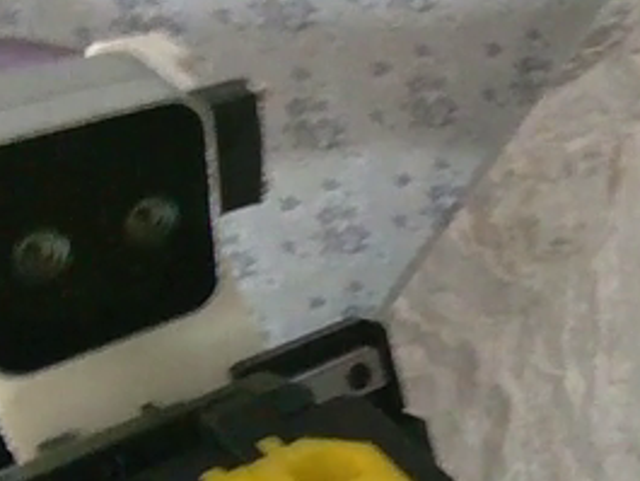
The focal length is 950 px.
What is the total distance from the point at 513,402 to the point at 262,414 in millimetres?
386

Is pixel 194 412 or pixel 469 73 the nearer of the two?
pixel 194 412

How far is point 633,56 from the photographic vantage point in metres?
0.561

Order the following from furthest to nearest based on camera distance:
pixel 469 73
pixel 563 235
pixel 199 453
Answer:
1. pixel 469 73
2. pixel 563 235
3. pixel 199 453

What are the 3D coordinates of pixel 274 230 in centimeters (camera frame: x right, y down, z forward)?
(-3.1, -0.6, 68.9)

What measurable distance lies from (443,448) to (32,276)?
437 millimetres

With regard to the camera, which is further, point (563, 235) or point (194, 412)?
point (563, 235)

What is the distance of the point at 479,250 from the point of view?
0.606 meters

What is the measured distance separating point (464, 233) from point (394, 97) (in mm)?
112

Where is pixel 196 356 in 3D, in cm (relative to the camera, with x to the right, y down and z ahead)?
(-2.1, 2.0, 16.4)

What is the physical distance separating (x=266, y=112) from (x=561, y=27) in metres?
0.221

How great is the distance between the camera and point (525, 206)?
0.587 meters

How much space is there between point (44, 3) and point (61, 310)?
19.20 inches

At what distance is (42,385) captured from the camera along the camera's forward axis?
0.150 meters

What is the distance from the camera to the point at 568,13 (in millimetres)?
669

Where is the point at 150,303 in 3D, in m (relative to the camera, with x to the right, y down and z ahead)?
(-0.027, 0.010, 0.155)

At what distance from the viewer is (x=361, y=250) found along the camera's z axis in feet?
2.338

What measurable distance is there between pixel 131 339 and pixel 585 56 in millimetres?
508

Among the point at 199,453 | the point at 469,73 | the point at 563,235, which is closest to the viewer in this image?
the point at 199,453

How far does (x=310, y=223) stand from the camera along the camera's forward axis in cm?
69.3

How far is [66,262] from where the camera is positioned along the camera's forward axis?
147 millimetres

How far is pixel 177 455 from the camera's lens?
0.152 meters
